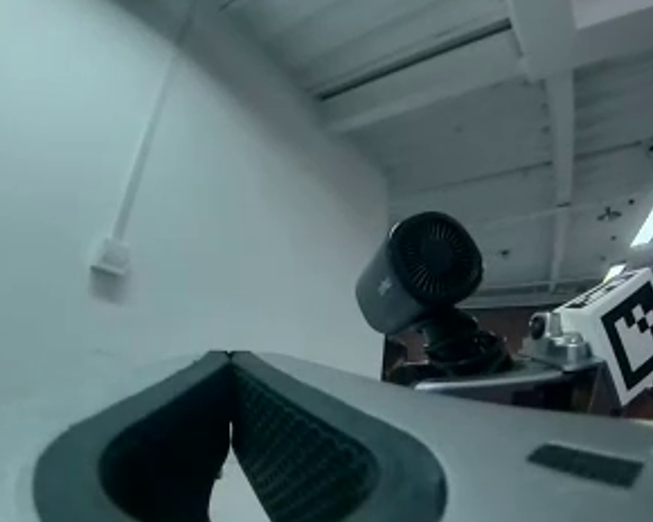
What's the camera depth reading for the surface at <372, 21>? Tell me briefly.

The depth is 1.40 m.

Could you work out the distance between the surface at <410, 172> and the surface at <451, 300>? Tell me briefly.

They're about 2.70 m apart.

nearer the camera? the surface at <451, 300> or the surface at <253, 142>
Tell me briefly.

The surface at <451, 300>.

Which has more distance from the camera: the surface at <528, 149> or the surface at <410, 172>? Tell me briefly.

That's the surface at <410, 172>.

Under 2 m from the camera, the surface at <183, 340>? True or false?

true

